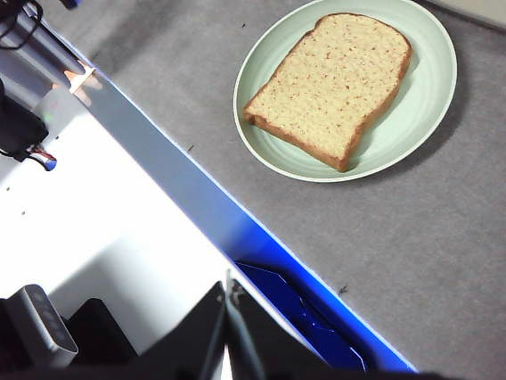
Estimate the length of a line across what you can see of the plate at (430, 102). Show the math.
Physical size ≈ 20.4 cm
Edges: (234, 91), (454, 91)
Size in the image = 454 − 234 = 220 px
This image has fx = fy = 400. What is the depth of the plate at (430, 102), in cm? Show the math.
Distance from the camera = focal length × physical size / size in the image = 400 × 20.4 / 220 = 37.1 cm
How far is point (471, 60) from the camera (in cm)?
35.3
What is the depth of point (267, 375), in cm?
7.6
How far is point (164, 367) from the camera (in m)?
0.08
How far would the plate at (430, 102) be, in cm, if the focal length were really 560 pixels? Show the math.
Distance from the camera = focal length × physical size / size in the image = 560 × 20.4 / 220 = 51.9 cm
